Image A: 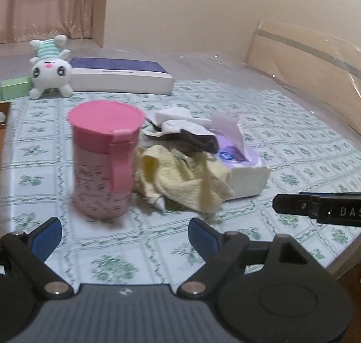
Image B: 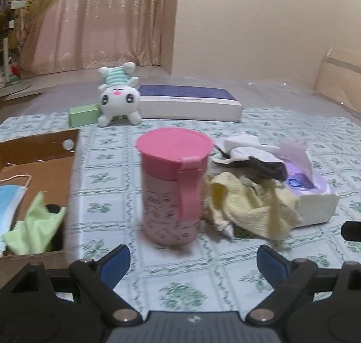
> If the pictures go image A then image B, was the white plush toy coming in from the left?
Yes.
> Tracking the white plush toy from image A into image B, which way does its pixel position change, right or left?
Right.
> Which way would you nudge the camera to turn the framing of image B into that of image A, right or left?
Right.
